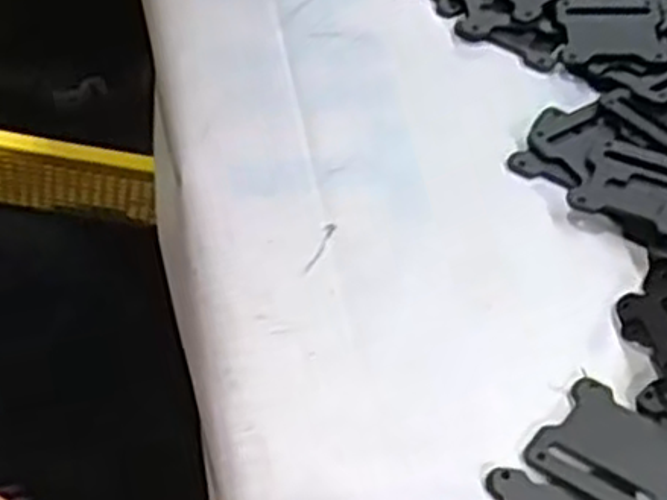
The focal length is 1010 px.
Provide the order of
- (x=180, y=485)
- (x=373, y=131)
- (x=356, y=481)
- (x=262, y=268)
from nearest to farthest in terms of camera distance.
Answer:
(x=356, y=481) < (x=262, y=268) < (x=373, y=131) < (x=180, y=485)

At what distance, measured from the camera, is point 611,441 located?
1.183 feet

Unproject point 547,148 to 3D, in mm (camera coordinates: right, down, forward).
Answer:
(94, -44, 447)

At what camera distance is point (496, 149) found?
450 mm

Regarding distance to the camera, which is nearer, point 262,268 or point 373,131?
point 262,268

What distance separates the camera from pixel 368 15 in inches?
19.61

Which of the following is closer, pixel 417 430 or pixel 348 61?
pixel 417 430

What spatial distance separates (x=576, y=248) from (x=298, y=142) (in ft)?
0.409

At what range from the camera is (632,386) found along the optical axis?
37.7 centimetres

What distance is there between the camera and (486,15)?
1.628ft

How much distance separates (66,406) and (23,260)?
120 millimetres

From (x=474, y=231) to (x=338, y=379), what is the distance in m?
0.096

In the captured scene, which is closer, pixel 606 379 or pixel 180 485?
pixel 606 379

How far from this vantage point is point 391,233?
1.364 feet

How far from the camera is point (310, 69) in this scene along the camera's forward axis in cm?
46.5

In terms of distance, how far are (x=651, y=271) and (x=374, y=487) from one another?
0.492ft

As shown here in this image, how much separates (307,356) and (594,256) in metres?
0.128

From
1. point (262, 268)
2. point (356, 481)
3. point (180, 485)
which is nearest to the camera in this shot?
point (356, 481)

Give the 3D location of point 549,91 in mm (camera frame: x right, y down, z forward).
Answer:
(99, -73, 471)

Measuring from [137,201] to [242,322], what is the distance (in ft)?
0.963

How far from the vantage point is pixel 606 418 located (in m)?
0.367

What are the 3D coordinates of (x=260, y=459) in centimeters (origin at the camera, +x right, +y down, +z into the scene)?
(-2.5, 7.3, 35.1)

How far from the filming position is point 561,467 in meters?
0.355
